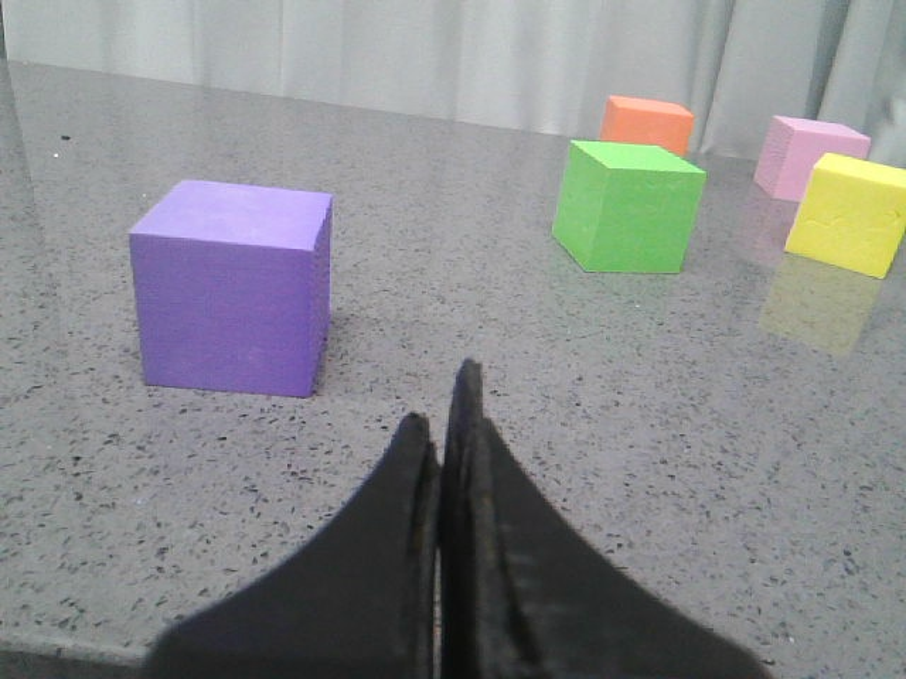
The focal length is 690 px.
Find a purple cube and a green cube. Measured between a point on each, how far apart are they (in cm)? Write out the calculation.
Purple cube: at (231, 258), depth ~ 23.1 cm
Green cube: at (630, 197), depth ~ 38.4 cm
Offset in the image plane ~ 17.7 cm
Depth offset = 38.4 - 23.1 = 15.3 cm
Distance = sqrt(offset in the image plane**2 + depth offset**2) = sqrt(17.7**2 + 15.3**2) = 23.4 cm
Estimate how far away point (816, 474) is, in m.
0.25
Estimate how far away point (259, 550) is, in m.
0.19
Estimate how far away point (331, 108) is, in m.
0.72
